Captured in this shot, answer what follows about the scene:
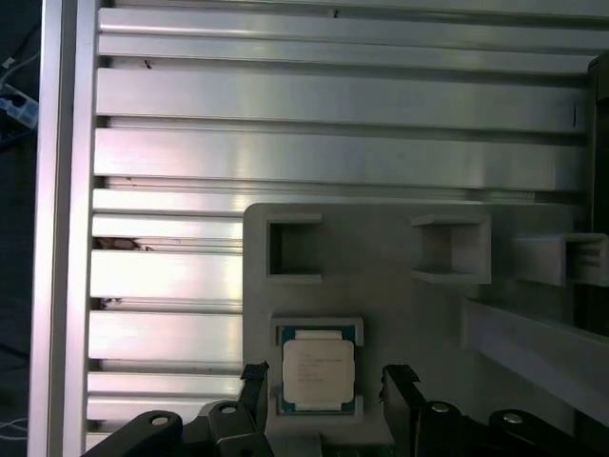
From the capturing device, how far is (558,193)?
25.3cm

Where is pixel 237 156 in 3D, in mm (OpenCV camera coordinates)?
(-44, -50, 247)

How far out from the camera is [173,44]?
247mm

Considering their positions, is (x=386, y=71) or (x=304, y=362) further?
(x=386, y=71)

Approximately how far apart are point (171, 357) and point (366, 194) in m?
0.167

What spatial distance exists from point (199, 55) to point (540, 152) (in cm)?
23.8

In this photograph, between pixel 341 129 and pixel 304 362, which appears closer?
pixel 304 362

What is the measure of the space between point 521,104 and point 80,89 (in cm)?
29.4

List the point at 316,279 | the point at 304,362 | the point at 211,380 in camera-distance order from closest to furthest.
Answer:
the point at 316,279, the point at 304,362, the point at 211,380

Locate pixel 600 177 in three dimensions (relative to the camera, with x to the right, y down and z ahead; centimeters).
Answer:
(18.7, -3.5, 23.5)

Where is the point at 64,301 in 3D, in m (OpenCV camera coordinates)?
(-0.157, 0.045, 0.244)

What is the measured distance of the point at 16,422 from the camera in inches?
41.73

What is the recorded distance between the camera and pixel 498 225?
0.245 m

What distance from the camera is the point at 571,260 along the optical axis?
0.225 meters

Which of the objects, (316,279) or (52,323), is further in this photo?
(52,323)

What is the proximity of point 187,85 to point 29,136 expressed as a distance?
1081mm

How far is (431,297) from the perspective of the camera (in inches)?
9.57

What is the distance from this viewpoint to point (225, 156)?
24.7 cm

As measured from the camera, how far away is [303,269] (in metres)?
0.241

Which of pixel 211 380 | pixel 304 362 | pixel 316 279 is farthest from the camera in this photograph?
pixel 211 380

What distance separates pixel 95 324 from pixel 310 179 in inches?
6.67

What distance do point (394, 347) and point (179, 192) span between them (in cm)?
17.2

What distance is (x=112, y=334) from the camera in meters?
0.244
